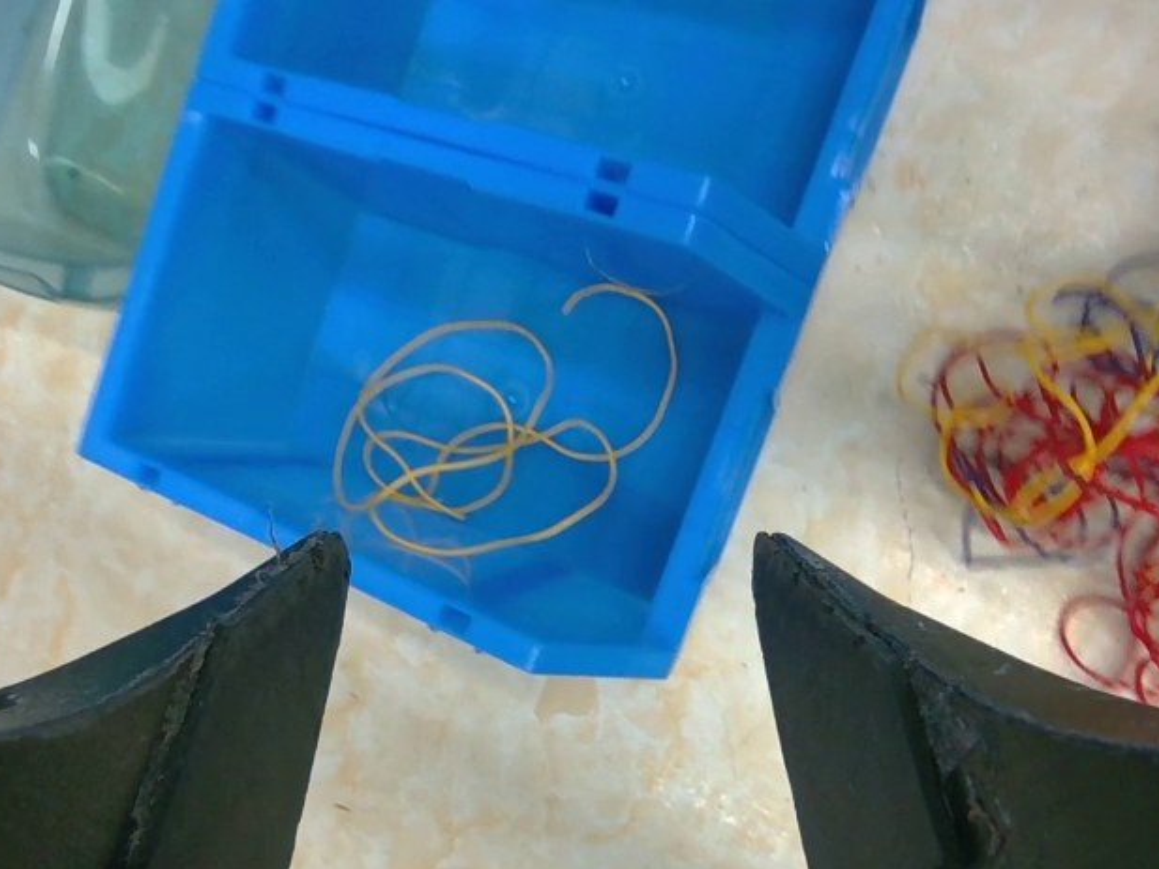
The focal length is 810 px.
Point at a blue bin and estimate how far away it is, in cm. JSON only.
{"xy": [342, 233], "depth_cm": 39.8}
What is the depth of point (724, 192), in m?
0.249
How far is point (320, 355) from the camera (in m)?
0.408
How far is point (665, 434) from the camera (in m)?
0.354
